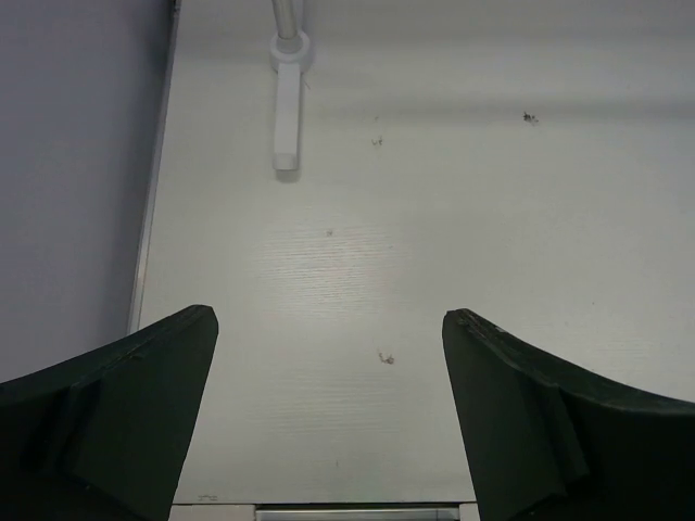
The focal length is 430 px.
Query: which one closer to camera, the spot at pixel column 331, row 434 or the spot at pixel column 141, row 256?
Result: the spot at pixel column 331, row 434
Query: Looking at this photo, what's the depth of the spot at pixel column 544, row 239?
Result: 487 mm
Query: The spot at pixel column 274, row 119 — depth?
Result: 558 mm
